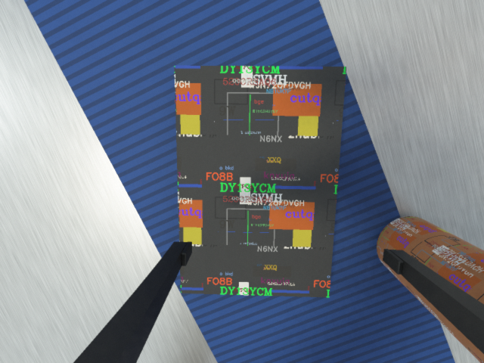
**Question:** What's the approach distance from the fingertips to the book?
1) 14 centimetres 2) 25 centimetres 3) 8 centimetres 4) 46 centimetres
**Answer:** 3

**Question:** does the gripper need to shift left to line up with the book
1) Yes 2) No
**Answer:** 1

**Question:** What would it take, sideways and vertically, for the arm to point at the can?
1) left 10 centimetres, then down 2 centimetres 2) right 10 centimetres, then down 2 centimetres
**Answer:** 2

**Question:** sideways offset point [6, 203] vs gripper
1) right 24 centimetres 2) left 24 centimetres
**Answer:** 2

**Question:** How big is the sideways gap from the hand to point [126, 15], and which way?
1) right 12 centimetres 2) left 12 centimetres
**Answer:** 2

